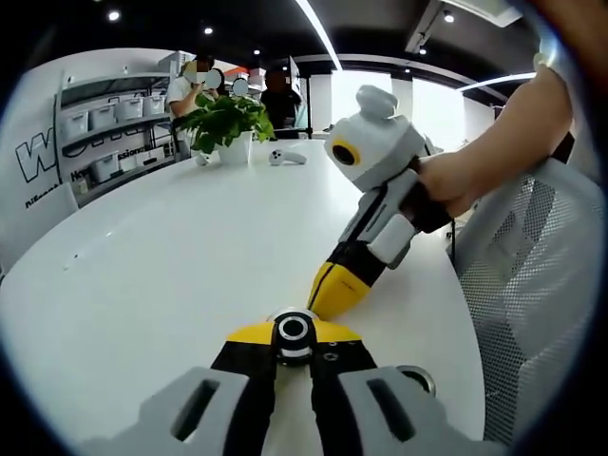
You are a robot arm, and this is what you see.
### How far off is the wheel @ column 292, row 330 from whoever took this picture? In cm, please. Answer in a sentence.
It's about 11.6 centimetres away.

### How much further from the camera does the spot at column 316, row 94 appear to be than the spot at column 319, row 254? In cm, please. Tell me briefly.
434.1 centimetres.

### I'd like the distance from the camera to the spot at column 352, row 195. In cm, please. Tell me briefly.
Roughly 39.1 centimetres.

### What is the distance between the camera and the spot at column 350, row 163? In cm, please. Tell me briefly.
Depth: 16.3 centimetres.

### Checking: how far is the spot at column 313, row 65 from my camera right now? In cm, please. Tell me briefly.
Somewhere near 400.0 centimetres.

